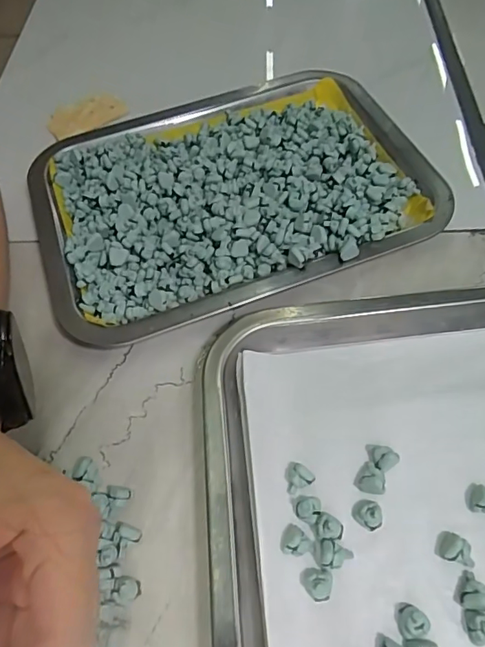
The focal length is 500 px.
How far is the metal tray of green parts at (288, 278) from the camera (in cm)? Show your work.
Edges: (50, 301), (440, 172)
Actual span: about 29.1 cm
Span in pixels = sqrt((440 - 50)^2 + (301 - 172)^2) = 411 px
Depth = focal length * actual span / span in pixels = 500 * 29.1 / 411 = 35.4 cm
